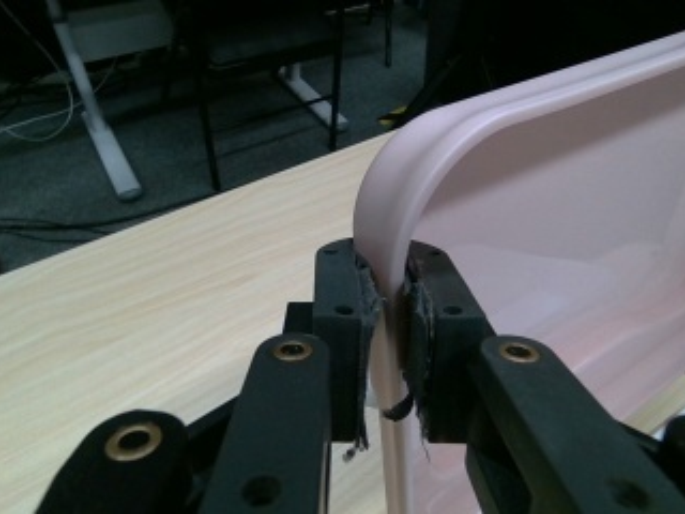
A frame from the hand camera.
How much more remote from the camera is the surface at 272,161 than the pink lid at pixel 613,215?
Options: 1327 millimeters | 3159 millimeters | 2048 millimeters | 860 millimeters
1327 millimeters

Determine whether the surface at 345,253 is located at a distance greater than 200 millimeters from the camera.
Options: Yes | No
No

Depth estimate for the surface at 317,35, please.
Options: 1214 millimeters | 498 millimeters | 1897 millimeters | 777 millimeters
1214 millimeters

Checking: how far is the surface at 320,37 from my camera right now?
Options: 1211 millimeters | 776 millimeters | 498 millimeters | 319 millimeters
1211 millimeters

Which is nearer to us in this shot, the surface at 39,251 or the surface at 446,425?
Options: the surface at 39,251 | the surface at 446,425
the surface at 446,425

How far is the surface at 142,326 from me, looking through this camera?
Options: 368 millimeters | 179 millimeters | 758 millimeters
368 millimeters

Straight-line distance, the surface at 320,37 to the pink lid at pixel 613,215?
Options: 1178 millimeters | 670 millimeters | 381 millimeters | 2071 millimeters
1178 millimeters

Using depth, how far is the surface at 446,425 from the surface at 272,161?
Options: 774 millimeters | 1492 millimeters | 401 millimeters | 208 millimeters
1492 millimeters

